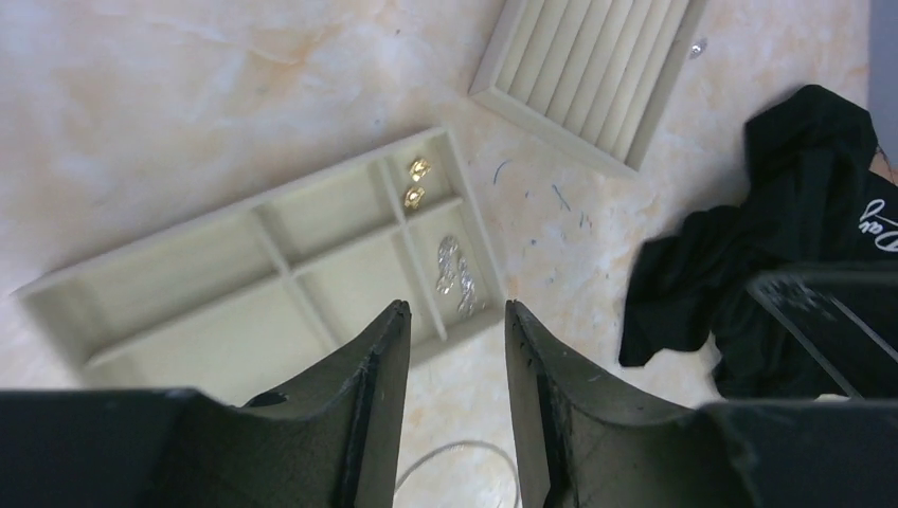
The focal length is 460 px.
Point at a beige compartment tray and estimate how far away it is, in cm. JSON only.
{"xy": [219, 304], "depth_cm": 25.8}
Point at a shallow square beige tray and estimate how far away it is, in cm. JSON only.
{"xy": [585, 57], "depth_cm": 30.8}
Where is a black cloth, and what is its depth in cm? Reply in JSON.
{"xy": [809, 137], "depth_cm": 37.9}
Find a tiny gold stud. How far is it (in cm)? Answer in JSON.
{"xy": [419, 168], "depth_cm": 28.9}
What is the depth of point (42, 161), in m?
0.222
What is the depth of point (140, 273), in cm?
24.3
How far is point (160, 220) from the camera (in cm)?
24.5
